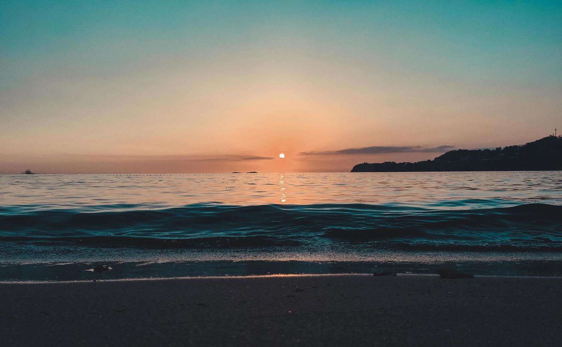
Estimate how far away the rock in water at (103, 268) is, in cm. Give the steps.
Endpoints: (92, 271), (112, 267)
Physical span ≈ 35.8 cm
Span in pixels = √((112 - 92)² + (271 - 267)²) = 20 px
Focal length ≈ 360 px
Depth = focal length × physical span / span in pixels = 360 × 35.8 / 20 = 644.4 cm
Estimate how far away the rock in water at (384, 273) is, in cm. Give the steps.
Endpoints: (373, 273), (396, 273)
Physical span ≈ 36.4 cm
Span in pixels = 396 - 373 = 23 px
Depth = focal length × physical span / span in pixels = 360 × 36.4 / 23 = 569.7 cm
